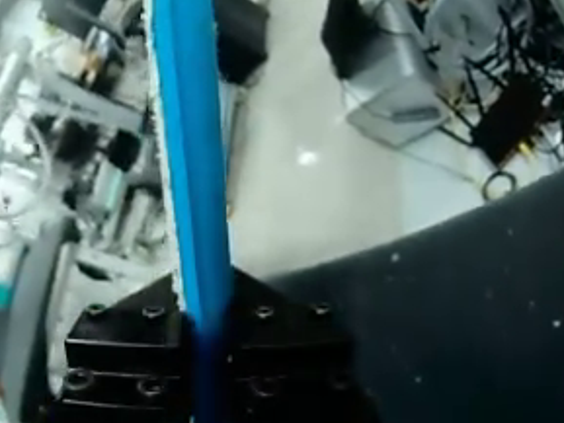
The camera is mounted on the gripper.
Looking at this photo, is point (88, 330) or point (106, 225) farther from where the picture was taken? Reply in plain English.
Point (106, 225), it's more distant.
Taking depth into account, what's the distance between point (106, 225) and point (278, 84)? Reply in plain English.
approx 2.06 m
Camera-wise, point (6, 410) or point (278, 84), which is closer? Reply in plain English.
Point (6, 410) is the nearer one.
